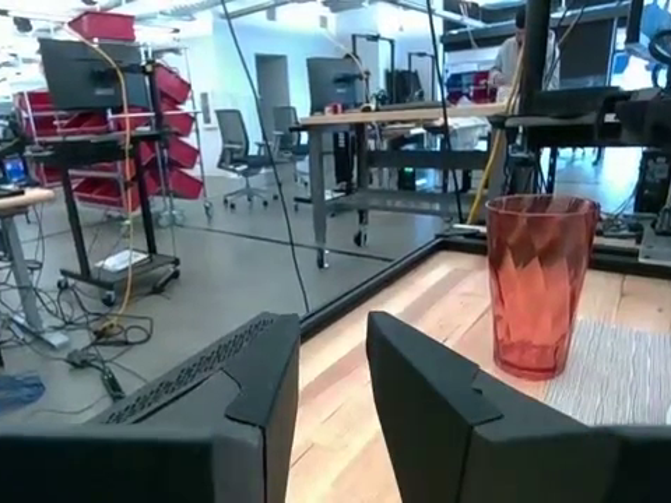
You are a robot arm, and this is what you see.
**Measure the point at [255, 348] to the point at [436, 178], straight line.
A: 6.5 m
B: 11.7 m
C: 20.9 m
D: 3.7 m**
D

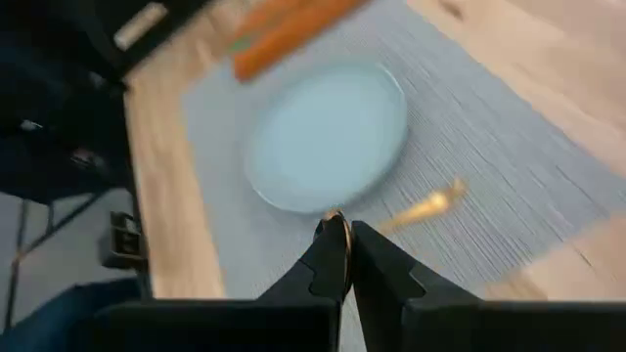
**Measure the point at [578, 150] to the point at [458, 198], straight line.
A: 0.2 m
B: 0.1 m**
B

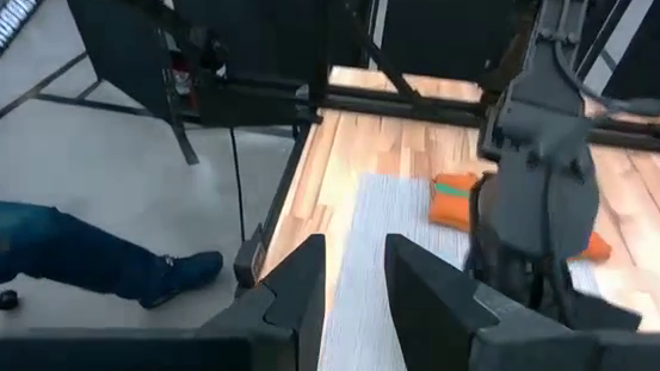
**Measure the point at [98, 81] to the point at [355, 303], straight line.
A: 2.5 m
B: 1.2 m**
A

